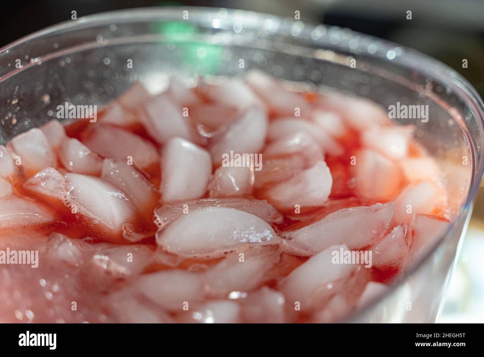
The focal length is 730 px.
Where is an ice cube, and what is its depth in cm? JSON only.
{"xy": [232, 203], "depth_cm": 20.7}
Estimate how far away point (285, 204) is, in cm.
21.7
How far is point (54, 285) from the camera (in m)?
0.180
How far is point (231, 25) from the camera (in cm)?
27.2
